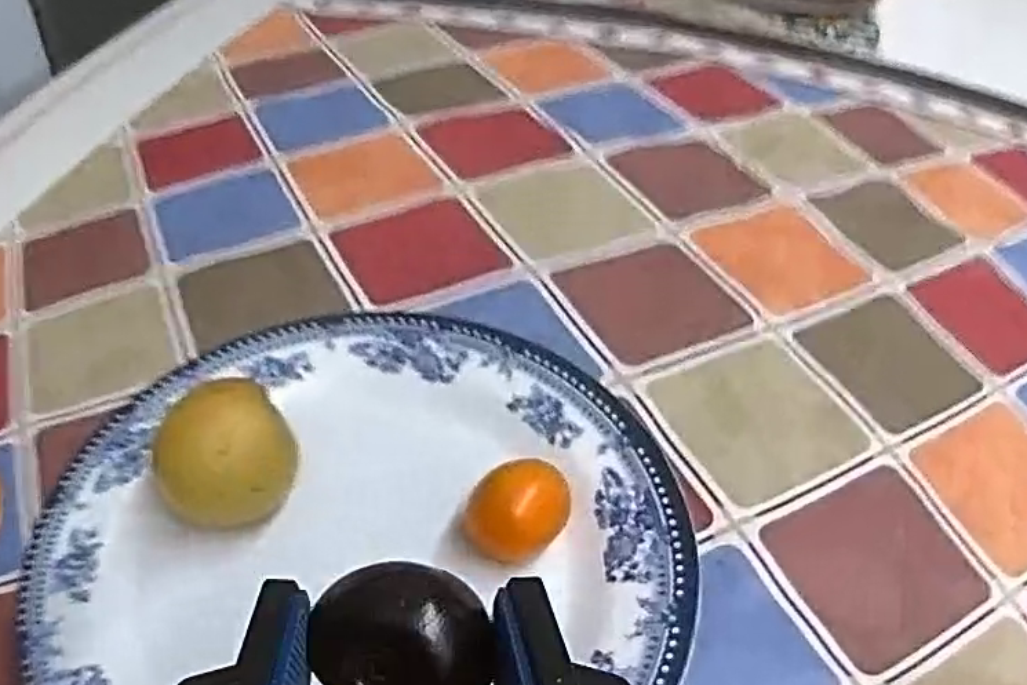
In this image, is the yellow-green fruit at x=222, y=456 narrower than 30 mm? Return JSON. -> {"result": false}
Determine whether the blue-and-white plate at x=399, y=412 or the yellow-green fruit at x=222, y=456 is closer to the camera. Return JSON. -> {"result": "yellow-green fruit"}
